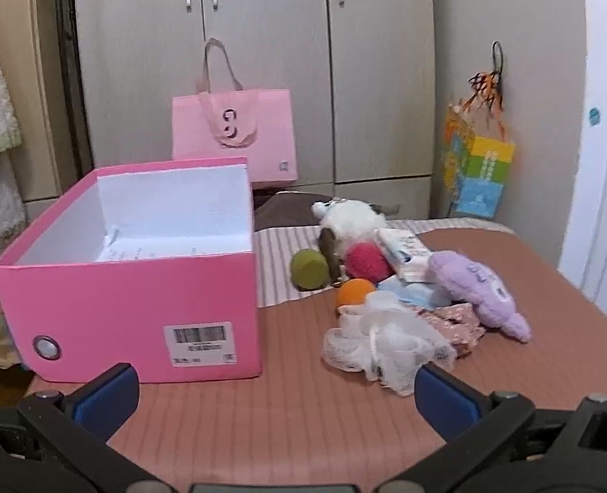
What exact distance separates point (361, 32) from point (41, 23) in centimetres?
97.5

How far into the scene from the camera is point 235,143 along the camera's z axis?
1.067 metres

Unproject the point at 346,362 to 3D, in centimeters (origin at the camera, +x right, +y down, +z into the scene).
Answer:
(3.3, 8.7, 31.6)

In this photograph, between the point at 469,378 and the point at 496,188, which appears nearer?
the point at 469,378

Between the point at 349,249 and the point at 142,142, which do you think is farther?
the point at 142,142

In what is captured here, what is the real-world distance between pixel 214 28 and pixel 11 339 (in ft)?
3.400

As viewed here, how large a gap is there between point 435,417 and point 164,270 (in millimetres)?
209

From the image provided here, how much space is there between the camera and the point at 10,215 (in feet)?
3.688

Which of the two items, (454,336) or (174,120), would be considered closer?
(454,336)

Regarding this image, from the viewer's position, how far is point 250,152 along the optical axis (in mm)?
1072

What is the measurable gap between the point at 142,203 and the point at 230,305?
1.005 feet

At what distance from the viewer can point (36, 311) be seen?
0.903 feet

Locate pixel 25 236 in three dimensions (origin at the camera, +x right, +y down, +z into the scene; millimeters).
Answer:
(-239, -11, 318)

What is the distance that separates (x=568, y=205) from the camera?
0.753m

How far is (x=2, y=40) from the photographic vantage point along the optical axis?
961 millimetres

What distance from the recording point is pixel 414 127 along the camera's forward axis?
1.297 meters

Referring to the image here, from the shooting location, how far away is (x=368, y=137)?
50.21 inches
